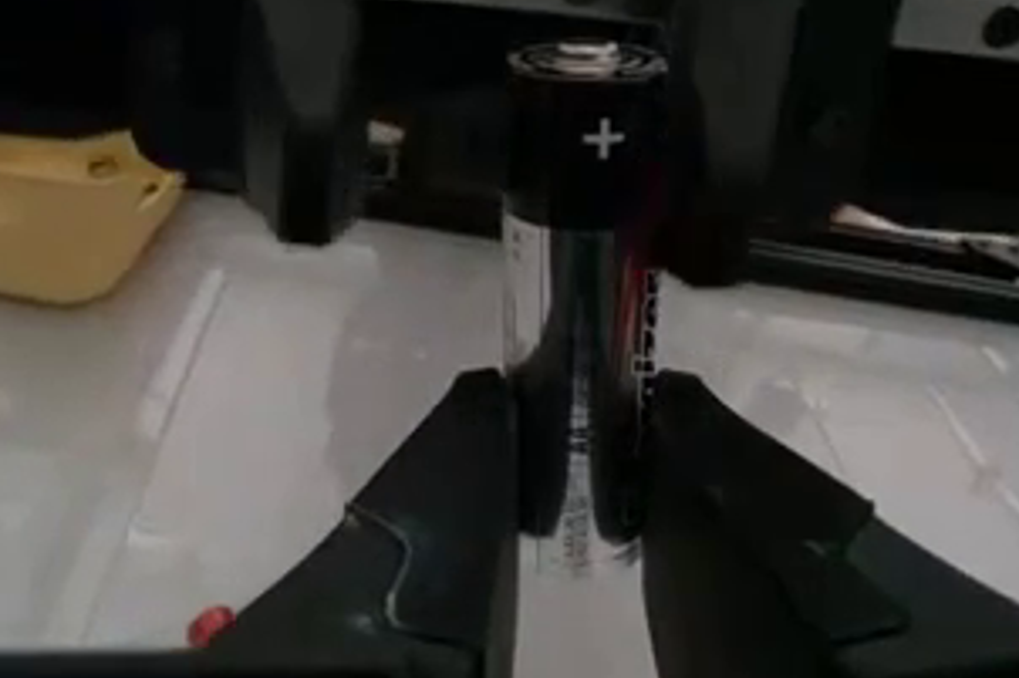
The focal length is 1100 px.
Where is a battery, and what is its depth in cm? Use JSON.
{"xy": [582, 146], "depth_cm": 9.0}
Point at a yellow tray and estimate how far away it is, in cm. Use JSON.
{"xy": [28, 214], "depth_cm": 41.6}
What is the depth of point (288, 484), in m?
0.368
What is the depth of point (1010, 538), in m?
0.416
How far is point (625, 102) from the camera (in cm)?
9.0
